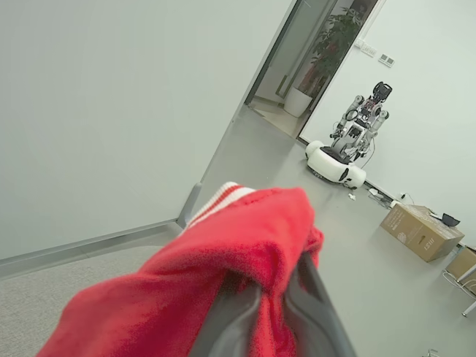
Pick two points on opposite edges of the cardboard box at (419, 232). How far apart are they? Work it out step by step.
Real size: about 31.3 cm
Edge pixels: (409, 248), (431, 217)
Size in pixels = sqrt((431 - 409)^2 + (248 - 217)^2) = 38 px
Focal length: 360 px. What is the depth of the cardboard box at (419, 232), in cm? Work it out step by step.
Depth = focal length * real size / size in pixels = 360 * 31.3 / 38 = 296.5 cm
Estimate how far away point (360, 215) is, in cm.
314.5
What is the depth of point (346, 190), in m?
3.53
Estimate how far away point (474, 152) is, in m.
3.24
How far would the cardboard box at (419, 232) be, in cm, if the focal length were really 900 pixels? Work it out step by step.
Depth = focal length * real size / size in pixels = 900 * 31.3 / 38 = 741.3 cm
